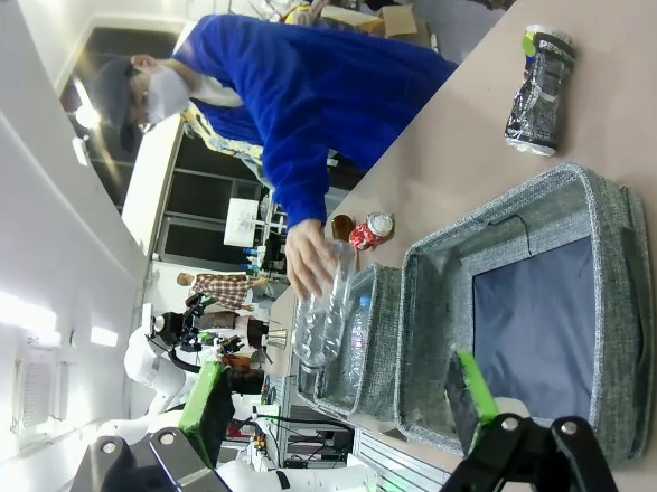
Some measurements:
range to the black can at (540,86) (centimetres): 33.7
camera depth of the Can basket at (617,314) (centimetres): 21.7
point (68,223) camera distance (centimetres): 293.8
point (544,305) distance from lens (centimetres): 34.8
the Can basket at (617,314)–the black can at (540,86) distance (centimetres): 23.3
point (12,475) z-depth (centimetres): 175.7
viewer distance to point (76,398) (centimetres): 308.0
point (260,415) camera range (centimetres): 229.0
